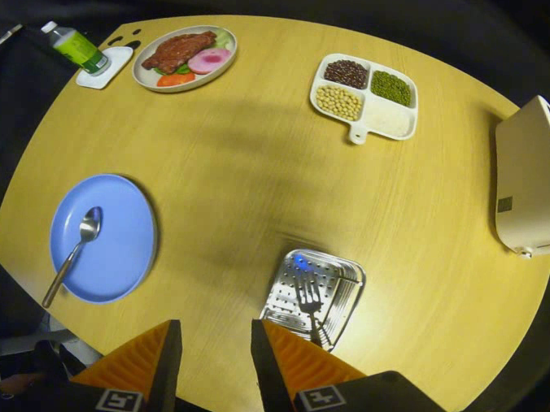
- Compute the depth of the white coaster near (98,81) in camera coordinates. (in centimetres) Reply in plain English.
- The camera is 42.2 cm from the white coaster near (98,81).
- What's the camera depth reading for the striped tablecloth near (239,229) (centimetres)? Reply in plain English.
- I can't spot any striped tablecloth.
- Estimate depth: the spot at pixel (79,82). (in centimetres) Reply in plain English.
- Roughly 42.8 cm.
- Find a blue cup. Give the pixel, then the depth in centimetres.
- No blue cup in view, so I can't say.
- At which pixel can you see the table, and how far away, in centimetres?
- (259,188), 33.5 cm
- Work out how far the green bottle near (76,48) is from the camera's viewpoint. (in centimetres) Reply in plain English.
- Depth: 32.3 cm.
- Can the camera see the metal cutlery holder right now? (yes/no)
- Yes.
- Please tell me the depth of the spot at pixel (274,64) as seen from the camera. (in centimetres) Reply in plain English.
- The camera is 39.8 cm from the spot at pixel (274,64).
